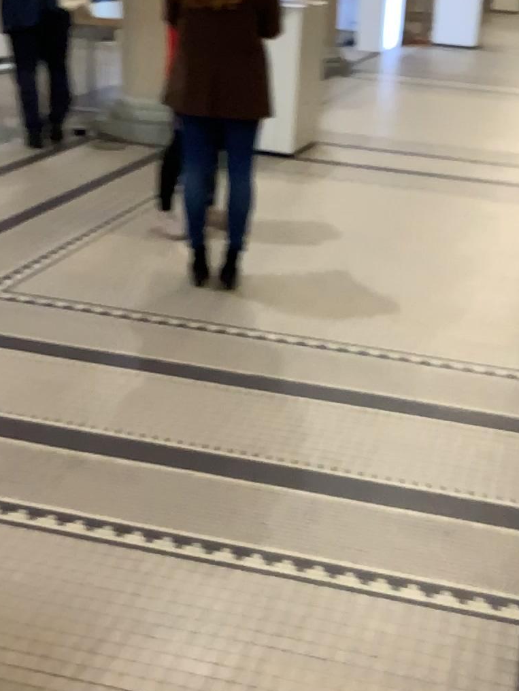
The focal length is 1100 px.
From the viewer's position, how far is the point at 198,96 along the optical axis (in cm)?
434

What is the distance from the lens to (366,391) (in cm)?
373

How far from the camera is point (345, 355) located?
4.01m

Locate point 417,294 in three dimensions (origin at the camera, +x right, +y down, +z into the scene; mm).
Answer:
(673, -216, 4634)

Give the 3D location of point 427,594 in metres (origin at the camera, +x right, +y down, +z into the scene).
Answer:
(0.40, 0.60, 2.65)

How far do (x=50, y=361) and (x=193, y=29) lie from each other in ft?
4.62

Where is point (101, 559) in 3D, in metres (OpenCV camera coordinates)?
(-0.38, 0.52, 2.76)

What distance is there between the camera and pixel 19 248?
16.3ft

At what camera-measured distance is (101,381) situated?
12.3 feet

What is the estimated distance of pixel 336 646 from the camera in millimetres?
2469

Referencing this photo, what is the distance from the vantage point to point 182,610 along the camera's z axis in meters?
2.57

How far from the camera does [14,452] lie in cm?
326

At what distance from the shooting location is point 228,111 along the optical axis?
4.37m

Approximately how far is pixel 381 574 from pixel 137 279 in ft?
7.42
